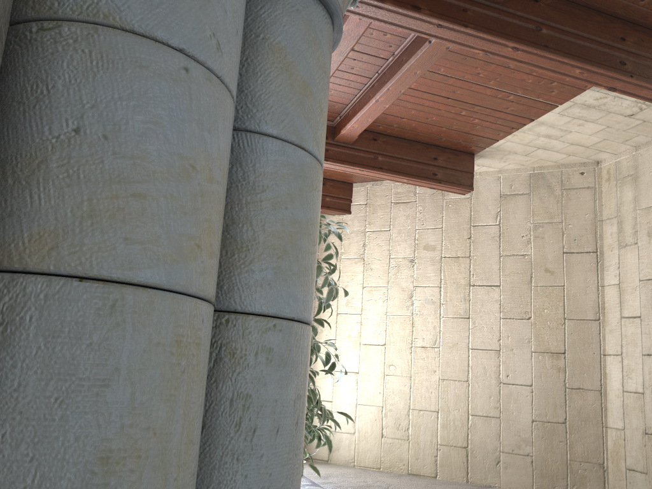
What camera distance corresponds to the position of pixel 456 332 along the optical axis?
20.0 feet

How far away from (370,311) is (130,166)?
241 inches

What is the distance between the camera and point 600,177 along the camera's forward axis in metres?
5.78

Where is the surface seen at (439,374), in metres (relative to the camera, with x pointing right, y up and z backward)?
(1.23, -1.12, -6.08)

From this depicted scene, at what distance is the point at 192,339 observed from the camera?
55 centimetres

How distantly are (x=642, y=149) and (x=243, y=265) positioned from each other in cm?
570

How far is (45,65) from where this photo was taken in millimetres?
500

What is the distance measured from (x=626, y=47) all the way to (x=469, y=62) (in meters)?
1.05

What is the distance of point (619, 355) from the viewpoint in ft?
17.4

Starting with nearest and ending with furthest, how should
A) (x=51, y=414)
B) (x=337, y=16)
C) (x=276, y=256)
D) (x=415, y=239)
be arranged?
(x=51, y=414) < (x=276, y=256) < (x=337, y=16) < (x=415, y=239)

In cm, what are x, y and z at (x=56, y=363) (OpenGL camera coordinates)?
(-22, -7, -46)

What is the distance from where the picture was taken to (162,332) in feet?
1.67

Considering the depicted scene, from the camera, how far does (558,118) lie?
4.97m

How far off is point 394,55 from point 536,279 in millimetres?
2923

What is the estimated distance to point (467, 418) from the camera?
5.87 meters

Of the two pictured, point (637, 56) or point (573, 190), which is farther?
point (573, 190)

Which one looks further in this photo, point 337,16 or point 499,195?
point 499,195

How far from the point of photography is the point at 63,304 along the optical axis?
465 millimetres

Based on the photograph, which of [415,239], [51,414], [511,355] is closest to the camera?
[51,414]

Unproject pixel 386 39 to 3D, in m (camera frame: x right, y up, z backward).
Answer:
(0.42, 1.63, -3.97)

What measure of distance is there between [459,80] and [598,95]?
1155mm

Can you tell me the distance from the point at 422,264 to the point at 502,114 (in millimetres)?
1994

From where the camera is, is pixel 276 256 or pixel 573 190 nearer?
pixel 276 256
